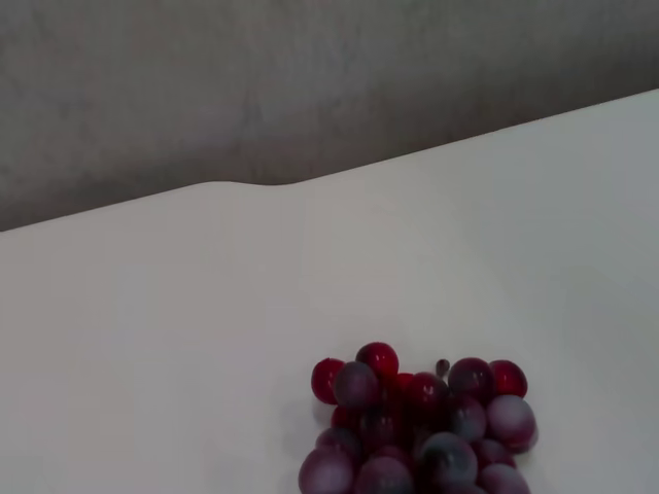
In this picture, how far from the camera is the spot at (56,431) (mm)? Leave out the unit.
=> 271
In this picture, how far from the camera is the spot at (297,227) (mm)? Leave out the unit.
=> 352
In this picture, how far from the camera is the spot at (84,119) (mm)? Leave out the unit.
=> 354
